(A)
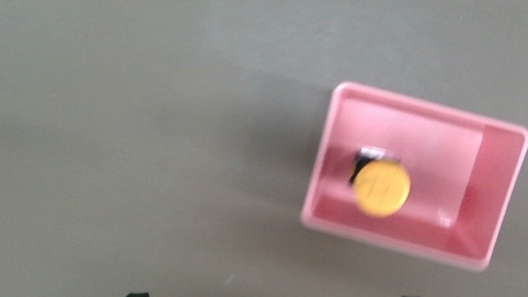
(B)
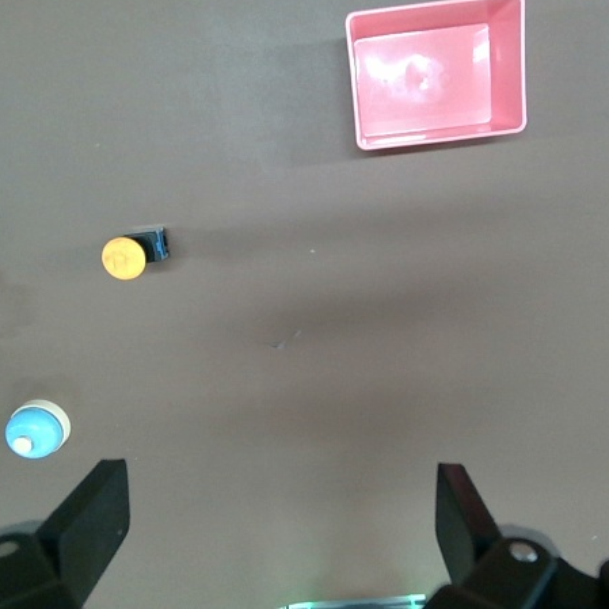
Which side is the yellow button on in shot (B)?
left
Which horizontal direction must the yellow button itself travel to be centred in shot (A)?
left
